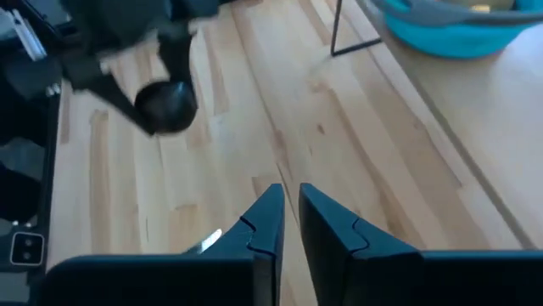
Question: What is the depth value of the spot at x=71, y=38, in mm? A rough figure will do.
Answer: 595 millimetres.

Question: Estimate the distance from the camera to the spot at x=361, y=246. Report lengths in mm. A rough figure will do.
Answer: 60 millimetres.

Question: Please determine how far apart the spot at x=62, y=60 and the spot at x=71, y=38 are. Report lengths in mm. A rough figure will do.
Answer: 502 millimetres.

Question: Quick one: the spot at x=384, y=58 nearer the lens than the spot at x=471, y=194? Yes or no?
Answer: No.

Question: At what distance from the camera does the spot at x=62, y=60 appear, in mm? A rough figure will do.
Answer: 211 millimetres.

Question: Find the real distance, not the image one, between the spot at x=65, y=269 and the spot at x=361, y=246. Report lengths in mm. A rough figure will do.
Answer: 53 millimetres.

